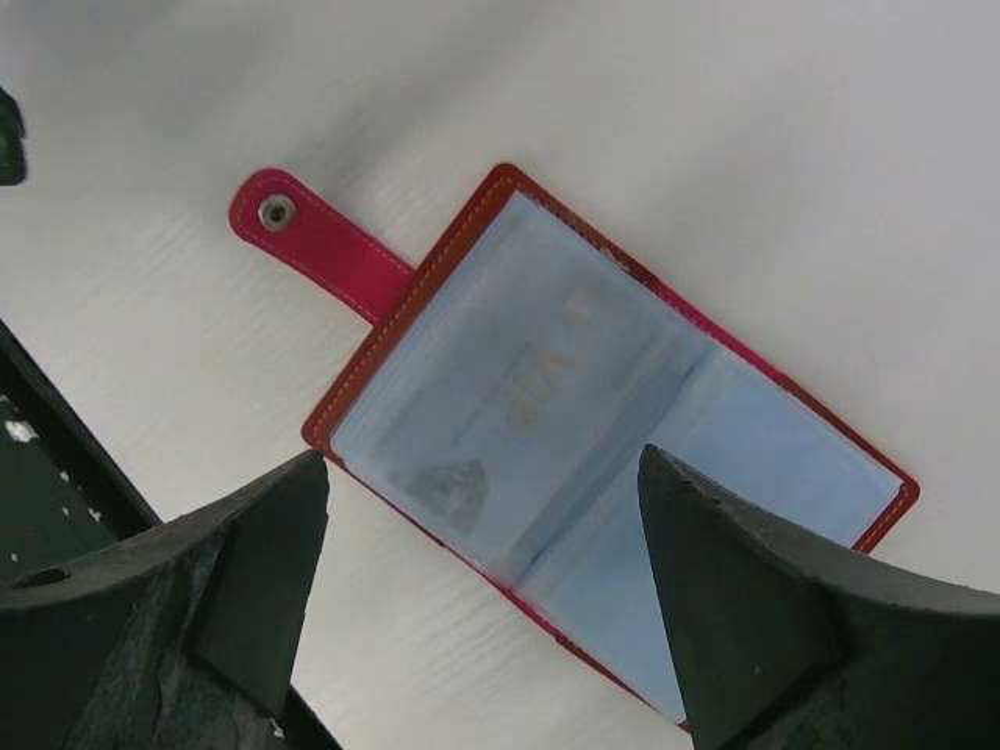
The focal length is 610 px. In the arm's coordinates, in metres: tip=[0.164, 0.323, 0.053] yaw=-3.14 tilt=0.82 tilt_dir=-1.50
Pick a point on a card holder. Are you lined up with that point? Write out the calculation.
Card holder: pixel (497, 407)
Where the gripper would land if lowered straight down: (493, 443)
Offset right in the picture ≈ 0.001 m
Offset up in the picture ≈ 0.011 m
Picture right, in the arm's axes = (cos(yaw), sin(yaw)) = (cos(-3.14), sin(-3.14)) = (-1.000, -0.002)
Picture up, in the arm's axes = (-sin(yaw), cos(yaw)) = (0.002, -1.000)
Move = offset right * picture right + offset up * picture up = 0.001 * (-1.000, -0.002) + 0.011 * (0.002, -1.000) = (-0.001, -0.011) m
Goal = tip + move = (0.164, 0.323) + (-0.001, -0.011) = (0.163, 0.312) m
Length of the move = sqrt((-0.001)^2 + (-0.011)^2) = 0.011 m
Lined up (within 0.02 m)? 0.011 < 0.02, so yes
